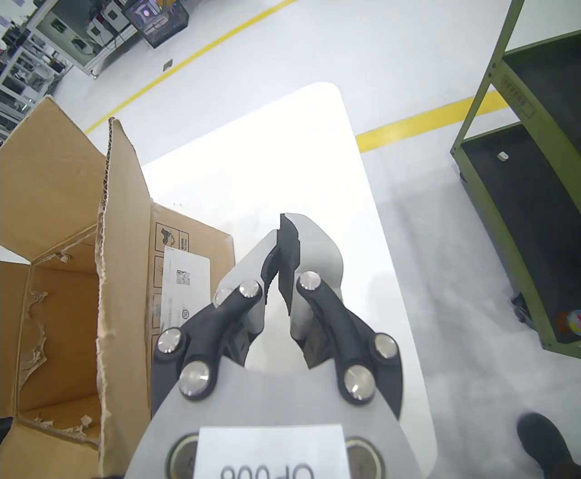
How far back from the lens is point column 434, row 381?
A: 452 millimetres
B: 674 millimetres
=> B
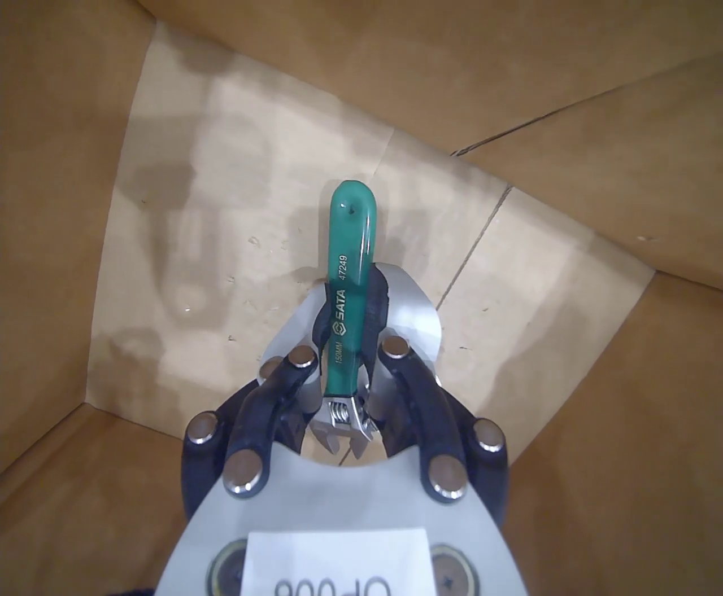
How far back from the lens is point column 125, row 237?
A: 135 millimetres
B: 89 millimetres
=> A
